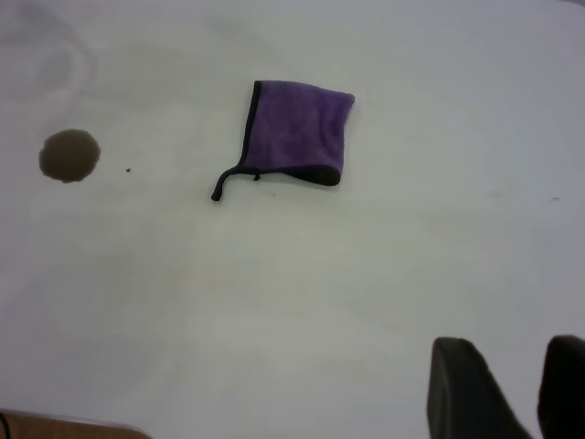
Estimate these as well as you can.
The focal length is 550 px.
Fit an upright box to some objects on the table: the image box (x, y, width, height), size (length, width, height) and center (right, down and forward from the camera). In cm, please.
- purple cloth: [211, 80, 144, 121]; [14.5, 12.1, 2.1]; [-0.6, -8.3, 57.7] cm

